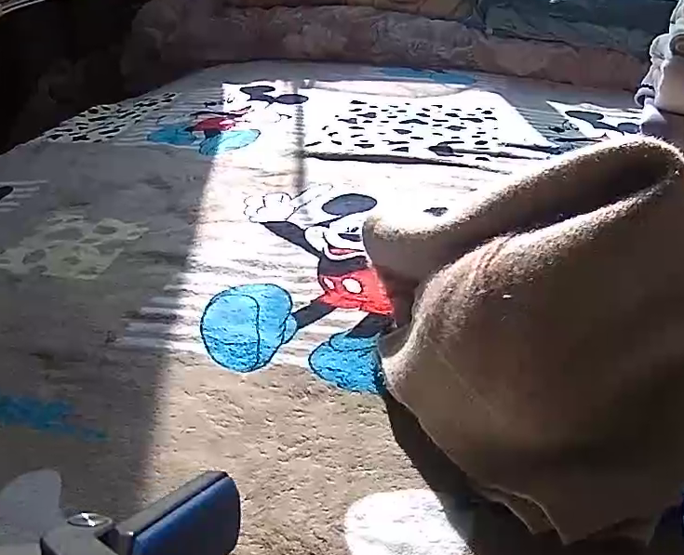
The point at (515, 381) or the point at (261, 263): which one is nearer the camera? The point at (515, 381) is nearer.
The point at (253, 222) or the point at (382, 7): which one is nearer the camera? The point at (253, 222) is nearer.
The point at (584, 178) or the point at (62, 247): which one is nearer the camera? The point at (584, 178) is nearer.
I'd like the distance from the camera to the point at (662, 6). Estimated at 133.1 centimeters.
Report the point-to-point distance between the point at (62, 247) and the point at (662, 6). approx 130.5 centimeters
